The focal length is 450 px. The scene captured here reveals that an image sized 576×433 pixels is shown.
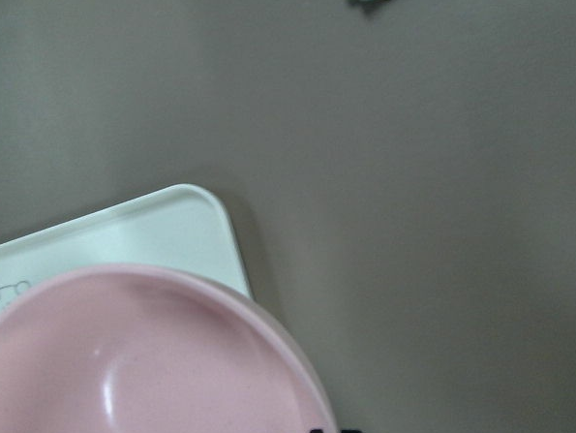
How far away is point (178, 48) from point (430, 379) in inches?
11.20

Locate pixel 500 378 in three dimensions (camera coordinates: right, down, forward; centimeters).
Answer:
(12.8, 9.8, 26.9)

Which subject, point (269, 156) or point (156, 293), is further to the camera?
point (269, 156)

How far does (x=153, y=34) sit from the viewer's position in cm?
33.1

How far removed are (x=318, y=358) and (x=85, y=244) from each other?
211 mm

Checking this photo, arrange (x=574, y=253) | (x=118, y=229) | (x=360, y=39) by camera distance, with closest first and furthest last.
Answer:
(x=574, y=253), (x=360, y=39), (x=118, y=229)

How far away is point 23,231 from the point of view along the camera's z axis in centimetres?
39.8

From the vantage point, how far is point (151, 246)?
0.347 m

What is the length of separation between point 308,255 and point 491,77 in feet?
0.513

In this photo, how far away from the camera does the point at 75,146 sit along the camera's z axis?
368 mm

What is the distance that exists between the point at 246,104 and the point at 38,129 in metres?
0.195

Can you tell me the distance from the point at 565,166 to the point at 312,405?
189mm

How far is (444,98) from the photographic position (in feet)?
0.869

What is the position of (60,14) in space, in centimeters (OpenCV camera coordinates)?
(-18.3, -16.3, 36.1)

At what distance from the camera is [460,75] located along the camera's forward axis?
0.261 metres

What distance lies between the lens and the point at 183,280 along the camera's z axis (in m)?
0.199

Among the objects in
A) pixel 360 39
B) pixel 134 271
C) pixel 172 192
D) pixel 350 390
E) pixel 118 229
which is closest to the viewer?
pixel 134 271

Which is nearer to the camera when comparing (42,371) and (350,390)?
(42,371)

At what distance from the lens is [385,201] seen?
28.2 centimetres

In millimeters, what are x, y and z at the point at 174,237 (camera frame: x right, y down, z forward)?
(-85, 16, 338)

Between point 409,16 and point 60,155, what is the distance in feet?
0.955

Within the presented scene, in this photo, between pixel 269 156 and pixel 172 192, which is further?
pixel 172 192

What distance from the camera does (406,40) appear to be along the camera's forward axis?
0.885ft
